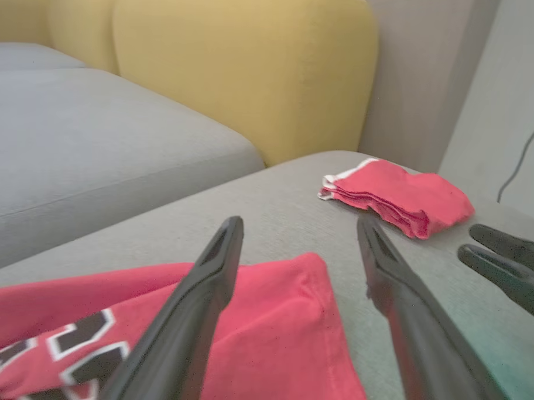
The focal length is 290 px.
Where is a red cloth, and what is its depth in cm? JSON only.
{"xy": [416, 202], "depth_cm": 34.2}
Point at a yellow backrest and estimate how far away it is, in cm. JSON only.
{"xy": [254, 50], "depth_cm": 64.0}
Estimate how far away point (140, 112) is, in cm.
73.5
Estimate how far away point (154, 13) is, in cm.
86.8
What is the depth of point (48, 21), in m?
1.585
